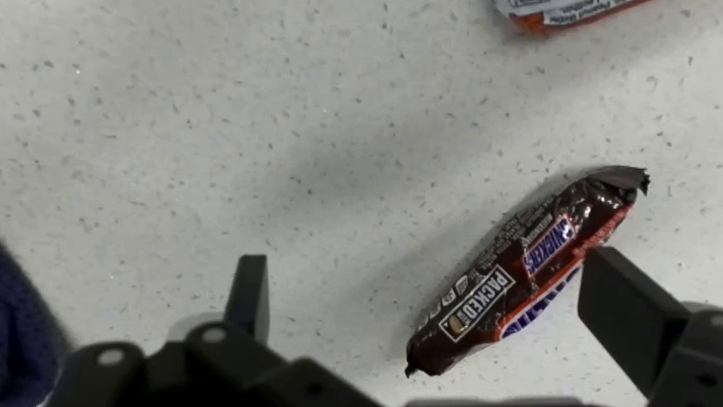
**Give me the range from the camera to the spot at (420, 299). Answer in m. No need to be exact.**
0.27 meters

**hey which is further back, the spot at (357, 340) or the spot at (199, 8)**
the spot at (357, 340)

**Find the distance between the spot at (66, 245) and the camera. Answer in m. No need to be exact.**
0.23 meters

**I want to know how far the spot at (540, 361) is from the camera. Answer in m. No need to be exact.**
0.30 meters

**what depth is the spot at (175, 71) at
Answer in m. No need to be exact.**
0.20 meters

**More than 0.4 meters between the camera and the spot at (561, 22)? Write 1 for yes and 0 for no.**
0

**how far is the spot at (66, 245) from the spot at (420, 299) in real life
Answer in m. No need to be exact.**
0.15 meters

